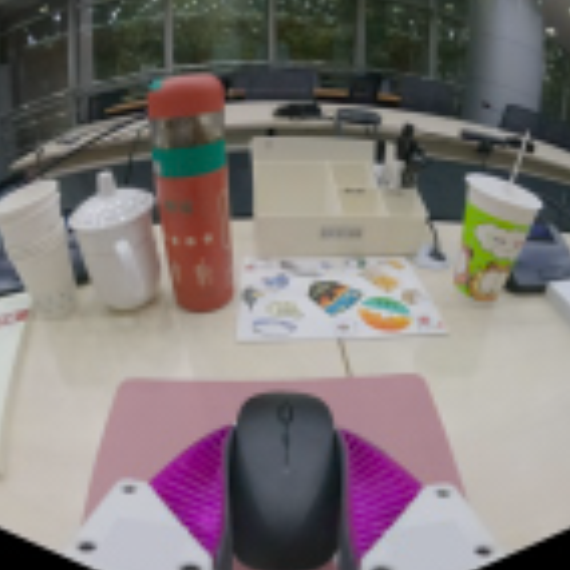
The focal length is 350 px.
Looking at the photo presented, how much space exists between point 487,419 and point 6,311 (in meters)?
0.524

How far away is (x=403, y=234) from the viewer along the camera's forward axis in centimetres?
42.9

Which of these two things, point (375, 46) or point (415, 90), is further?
point (375, 46)

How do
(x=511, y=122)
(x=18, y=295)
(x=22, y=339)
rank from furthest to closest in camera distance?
(x=511, y=122) → (x=18, y=295) → (x=22, y=339)

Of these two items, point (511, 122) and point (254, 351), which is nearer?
point (254, 351)

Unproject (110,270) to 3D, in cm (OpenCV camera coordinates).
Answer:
(-16.6, -1.5, 30.5)

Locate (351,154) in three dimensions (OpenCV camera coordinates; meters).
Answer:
(0.093, -0.186, 0.469)

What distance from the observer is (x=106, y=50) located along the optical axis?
3.392m

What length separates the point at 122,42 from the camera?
339.1cm

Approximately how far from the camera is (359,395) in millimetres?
265

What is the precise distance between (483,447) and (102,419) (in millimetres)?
302

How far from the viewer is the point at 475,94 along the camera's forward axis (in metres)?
3.172

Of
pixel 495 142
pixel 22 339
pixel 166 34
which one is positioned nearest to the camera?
pixel 22 339

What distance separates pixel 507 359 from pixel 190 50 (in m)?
4.888

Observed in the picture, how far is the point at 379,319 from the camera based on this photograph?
34.1 centimetres

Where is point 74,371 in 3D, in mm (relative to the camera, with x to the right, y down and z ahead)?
(-196, 78, 276)

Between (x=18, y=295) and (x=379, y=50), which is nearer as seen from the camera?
(x=18, y=295)

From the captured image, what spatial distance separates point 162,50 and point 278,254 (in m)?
4.685

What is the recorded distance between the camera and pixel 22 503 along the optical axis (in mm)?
160

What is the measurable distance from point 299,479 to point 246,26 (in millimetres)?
5000

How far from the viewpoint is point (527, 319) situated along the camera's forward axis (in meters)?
0.343

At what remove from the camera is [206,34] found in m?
3.632

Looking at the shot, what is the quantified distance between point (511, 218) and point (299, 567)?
0.336m
